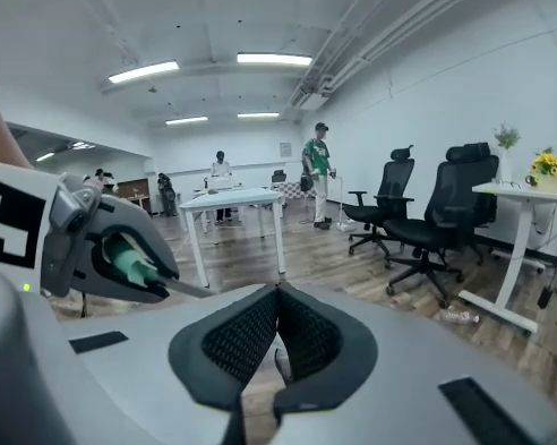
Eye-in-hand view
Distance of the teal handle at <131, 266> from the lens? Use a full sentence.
Along the camera's viewing axis, the teal handle at <131, 266> is 0.14 metres out.
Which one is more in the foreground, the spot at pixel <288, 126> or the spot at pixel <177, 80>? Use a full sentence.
Out of the spot at pixel <288, 126> and the spot at pixel <177, 80>, closest to the camera is the spot at pixel <177, 80>.
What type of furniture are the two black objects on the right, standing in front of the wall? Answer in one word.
Chairs
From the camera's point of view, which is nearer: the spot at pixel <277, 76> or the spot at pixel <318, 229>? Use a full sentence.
Comparing the spot at pixel <277, 76> and the spot at pixel <318, 229>, the smaller distance from the camera belongs to the spot at pixel <318, 229>.
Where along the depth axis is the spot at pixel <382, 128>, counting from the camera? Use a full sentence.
The distance between the lens and the spot at pixel <382, 128> is 2.46 metres.
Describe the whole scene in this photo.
A pair of dark gripper jaws is in the foreground of a large white-walled room with a wood-look floor and bright ceiling lights. Tables and office furniture stand around the room, and several people are in the background. Another gripper reaches in from the left.
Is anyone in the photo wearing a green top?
Yes, a person standing toward the back is wearing a green top.
